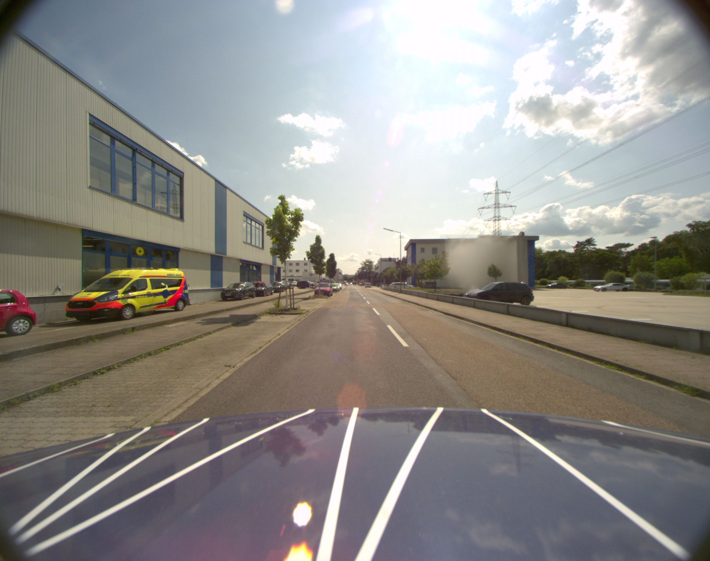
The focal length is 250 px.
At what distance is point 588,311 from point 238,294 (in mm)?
24458

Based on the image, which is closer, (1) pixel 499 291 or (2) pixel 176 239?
(1) pixel 499 291

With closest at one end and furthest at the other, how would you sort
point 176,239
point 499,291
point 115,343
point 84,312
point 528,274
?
point 115,343, point 84,312, point 499,291, point 176,239, point 528,274

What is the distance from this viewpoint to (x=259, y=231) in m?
31.6

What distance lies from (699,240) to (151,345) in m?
82.6

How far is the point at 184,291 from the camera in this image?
14.6 m

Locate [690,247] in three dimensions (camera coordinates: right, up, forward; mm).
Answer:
(66620, 7084, 49673)

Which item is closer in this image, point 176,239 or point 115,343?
point 115,343

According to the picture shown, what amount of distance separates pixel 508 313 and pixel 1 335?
1738cm

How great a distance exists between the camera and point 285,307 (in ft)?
52.5

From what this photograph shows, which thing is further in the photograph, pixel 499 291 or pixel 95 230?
pixel 499 291

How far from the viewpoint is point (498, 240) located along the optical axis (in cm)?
6346

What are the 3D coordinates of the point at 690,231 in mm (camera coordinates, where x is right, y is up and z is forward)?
(65749, 10245, 49032)

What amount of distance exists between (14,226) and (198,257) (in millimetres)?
10583

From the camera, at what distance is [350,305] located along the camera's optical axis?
17.7 metres

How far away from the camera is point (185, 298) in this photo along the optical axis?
1456cm

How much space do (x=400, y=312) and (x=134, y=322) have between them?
40.9ft

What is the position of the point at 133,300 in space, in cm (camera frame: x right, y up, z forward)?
(-1001, -78, 1121)

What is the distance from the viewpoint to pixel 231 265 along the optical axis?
2492cm

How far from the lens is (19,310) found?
304 inches

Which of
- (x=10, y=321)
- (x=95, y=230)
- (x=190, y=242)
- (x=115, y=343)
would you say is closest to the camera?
(x=115, y=343)

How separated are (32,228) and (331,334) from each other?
12.4 meters

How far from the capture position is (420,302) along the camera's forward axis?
1957cm
